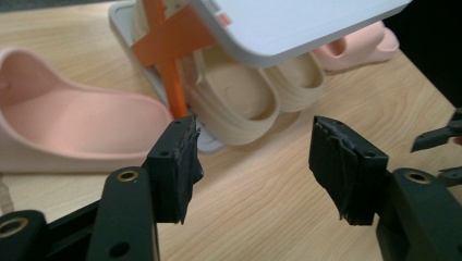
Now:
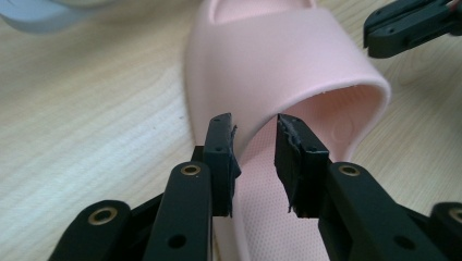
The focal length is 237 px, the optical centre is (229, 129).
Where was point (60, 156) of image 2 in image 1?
[215, 229]
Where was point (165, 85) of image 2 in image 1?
[266, 190]
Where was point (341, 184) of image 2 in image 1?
on the gripper
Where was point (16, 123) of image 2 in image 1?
[195, 207]
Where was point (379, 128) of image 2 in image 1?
hidden
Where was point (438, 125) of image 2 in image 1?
hidden
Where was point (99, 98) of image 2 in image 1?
[233, 196]
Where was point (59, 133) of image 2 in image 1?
[214, 215]
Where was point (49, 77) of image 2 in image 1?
[209, 181]
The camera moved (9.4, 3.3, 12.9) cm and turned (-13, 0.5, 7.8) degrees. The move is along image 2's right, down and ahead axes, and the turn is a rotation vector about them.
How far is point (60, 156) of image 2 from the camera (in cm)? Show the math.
Match in image 1: (215, 229)
Lens distortion: small
Corrected for the turn = (215, 229) rotated by (13, -0.5, -7.8) degrees = (223, 171)
Parallax in x = 223 - 60 = 163 px
Pixels from centre = 223 - 229 = -6 px
Depth = (focal length · move right - pixels from centre · move ahead) / parallax = (237 · 9.4 - (-6) · 12.9) / 163 = (2227.8 - (-77.4)) / 163 = 2305.2 / 163 = 14.1 cm
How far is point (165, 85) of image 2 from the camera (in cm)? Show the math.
Match in image 1: (266, 190)
Lens distortion: small
Corrected for the turn = (266, 190) rotated by (13, -0.5, -7.8) degrees = (267, 130)
Parallax in x = 267 - 165 = 102 px
Pixels from centre = 267 - 229 = 38 px
Depth = (focal length · move right - pixels from centre · move ahead) / parallax = (237 · 9.4 - 38 · 12.9) / 102 = (2227.8 - 490.2) / 102 = 1737.6 / 102 = 17.0 cm
